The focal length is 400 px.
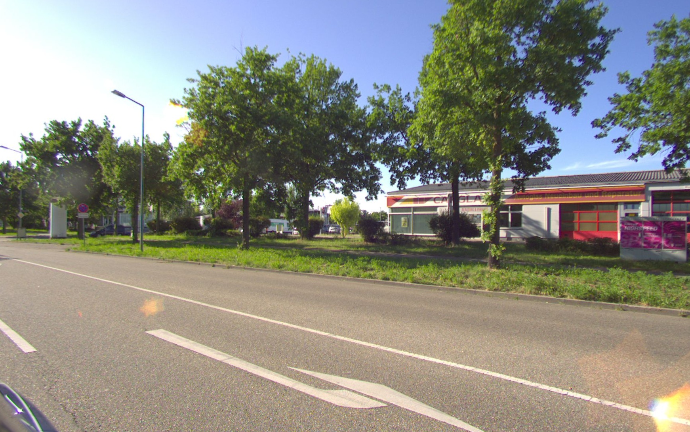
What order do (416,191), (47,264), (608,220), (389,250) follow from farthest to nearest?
(416,191) > (608,220) > (389,250) > (47,264)

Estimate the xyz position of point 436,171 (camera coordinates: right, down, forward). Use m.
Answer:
(4.93, -2.29, 21.29)

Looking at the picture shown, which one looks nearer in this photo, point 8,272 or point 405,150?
point 8,272

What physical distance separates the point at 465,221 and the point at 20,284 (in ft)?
63.3

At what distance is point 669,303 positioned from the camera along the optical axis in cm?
796

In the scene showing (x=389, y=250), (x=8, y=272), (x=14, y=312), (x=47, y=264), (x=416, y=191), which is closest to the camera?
(x=14, y=312)

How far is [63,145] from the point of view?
32.3 meters

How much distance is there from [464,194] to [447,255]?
15069 mm

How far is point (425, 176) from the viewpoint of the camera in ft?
79.7

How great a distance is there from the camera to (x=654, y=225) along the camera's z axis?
14.9 meters

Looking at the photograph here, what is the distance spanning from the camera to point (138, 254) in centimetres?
2106

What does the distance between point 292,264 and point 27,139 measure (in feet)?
105

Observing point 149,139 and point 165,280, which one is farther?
point 149,139

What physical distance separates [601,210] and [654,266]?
47.9 ft

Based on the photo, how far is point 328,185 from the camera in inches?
1219

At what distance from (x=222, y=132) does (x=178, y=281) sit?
24.1 ft

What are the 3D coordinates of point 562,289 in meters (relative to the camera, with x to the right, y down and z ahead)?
(5.09, 1.68, 9.26)

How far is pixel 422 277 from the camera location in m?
11.6

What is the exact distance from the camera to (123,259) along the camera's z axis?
66.4 ft

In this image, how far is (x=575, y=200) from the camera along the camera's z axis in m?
27.7

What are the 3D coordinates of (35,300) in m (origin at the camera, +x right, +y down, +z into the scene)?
(-6.19, 1.65, 7.89)

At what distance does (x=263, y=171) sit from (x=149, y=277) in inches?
237

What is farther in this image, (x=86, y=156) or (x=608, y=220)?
(x=86, y=156)
